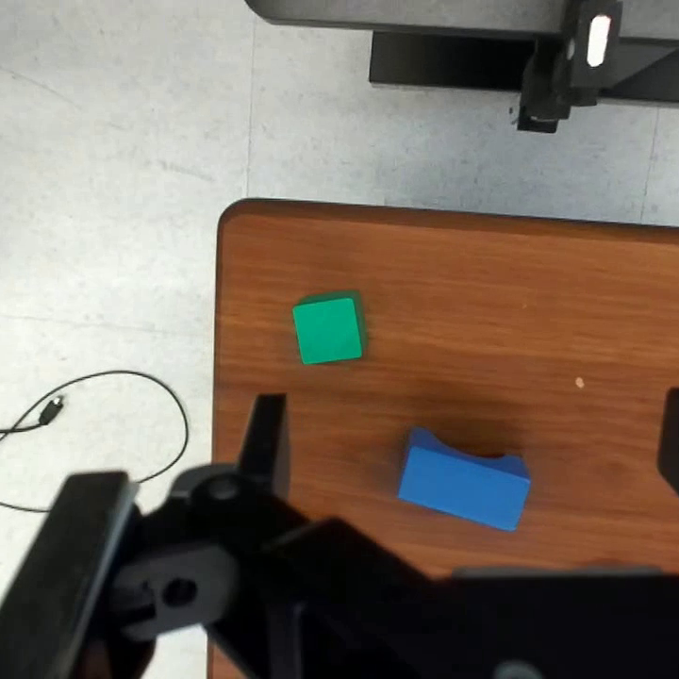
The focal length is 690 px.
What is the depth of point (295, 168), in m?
1.132
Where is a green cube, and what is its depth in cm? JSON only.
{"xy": [329, 322], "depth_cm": 30.8}
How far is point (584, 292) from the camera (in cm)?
34.5
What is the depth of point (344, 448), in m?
0.376
